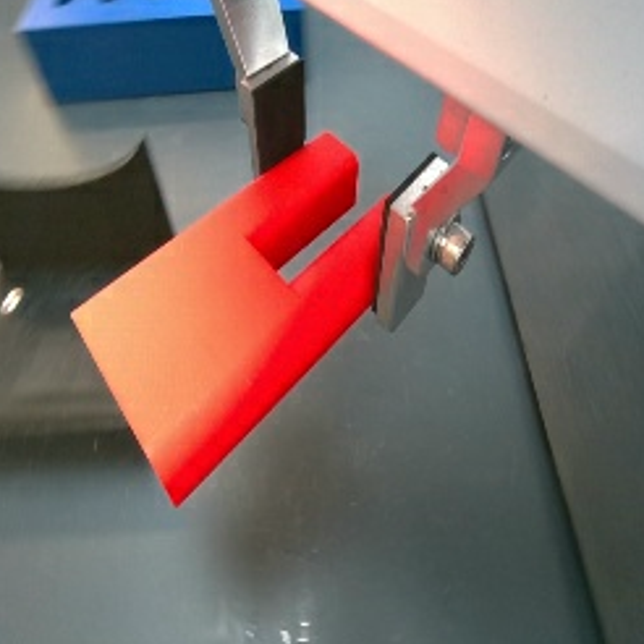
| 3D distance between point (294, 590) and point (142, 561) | 73 mm |
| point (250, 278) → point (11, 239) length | 206 mm |
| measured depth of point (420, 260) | 121 mm |
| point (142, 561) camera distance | 191 mm |
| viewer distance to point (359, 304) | 138 mm |
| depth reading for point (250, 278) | 127 mm |
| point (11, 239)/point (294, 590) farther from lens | point (11, 239) |
